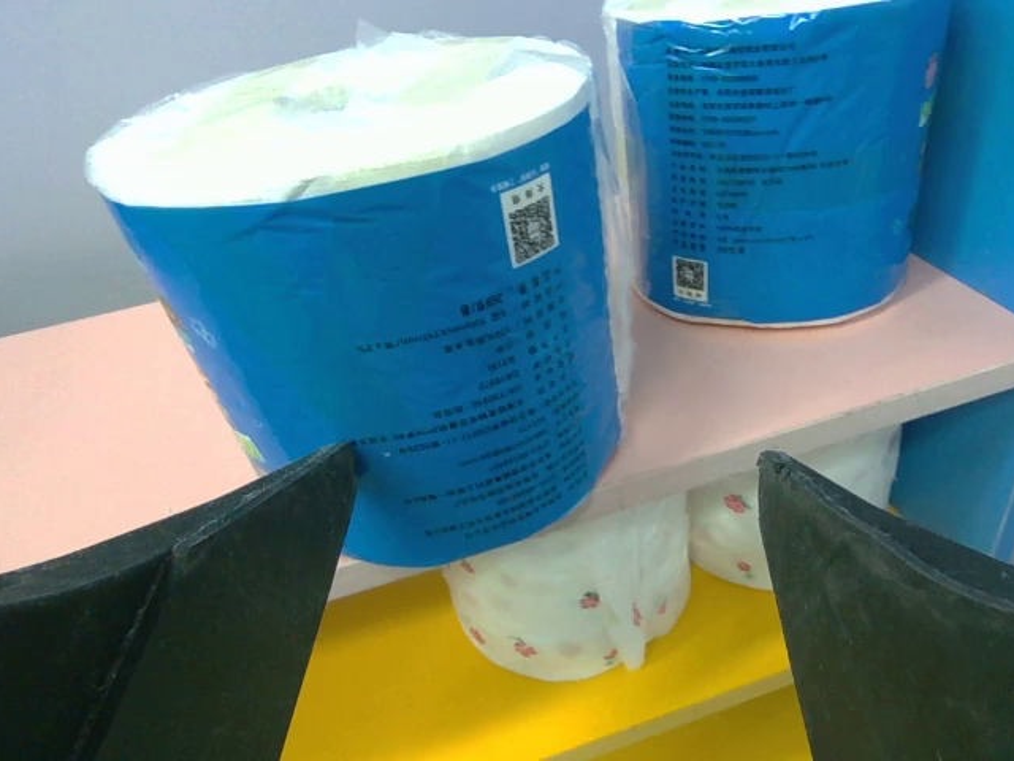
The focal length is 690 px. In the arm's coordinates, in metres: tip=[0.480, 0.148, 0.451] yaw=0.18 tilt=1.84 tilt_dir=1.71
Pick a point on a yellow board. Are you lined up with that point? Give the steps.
Yellow board: at (407, 698)
Where the gripper would land, going straight down: (576, 574)
Gap right in the image ≈ -0.091 m
Gap up in the image ≈ 0.047 m (measured in the arm's xy plane; from this camera angle, the point appears below the landing spot)
Image right, in the arm's axes = (cos(yaw), sin(yaw)) = (cos(0.18), sin(0.18)) = (0.984, 0.179)
Image up, in the arm's axes = (-sin(yaw), cos(yaw)) = (-0.179, 0.984)
Move = gap right · image right + gap up · image up = -0.091 · (0.984, 0.179) + 0.047 · (-0.179, 0.984) = (-0.098, 0.030) m
New position = tip + move = (0.480, 0.148) + (-0.098, 0.030) = (0.382, 0.178) m
Length of the move = √((-0.098)² + 0.030²) = 0.102 m
Lined up (within 0.02 m)? 0.102 ≥ 0.02, so no
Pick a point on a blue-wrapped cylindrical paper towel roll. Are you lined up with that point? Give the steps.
Blue-wrapped cylindrical paper towel roll: at (352, 191)
Where the gripper would land, going straight down: (576, 574)
Gap right in the image ≈ -0.022 m
Gap up in the image ≈ -0.001 m
Image right, in the arm's axes = (cos(yaw), sin(yaw)) = (cos(0.18), sin(0.18)) = (0.984, 0.179)
Image up, in the arm's axes = (-sin(yaw), cos(yaw)) = (-0.179, 0.984)
Move = gap right · image right + gap up · image up = -0.022 · (0.984, 0.179) + (-0.001) · (-0.179, 0.984) = (-0.021, -0.005) m
New position = tip + move = (0.480, 0.148) + (-0.021, -0.005) = (0.459, 0.143) m
Length of the move = √((-0.021)² + (-0.005)²) = 0.022 m
Lined up (within 0.02 m)? 0.022 ≥ 0.02, so no
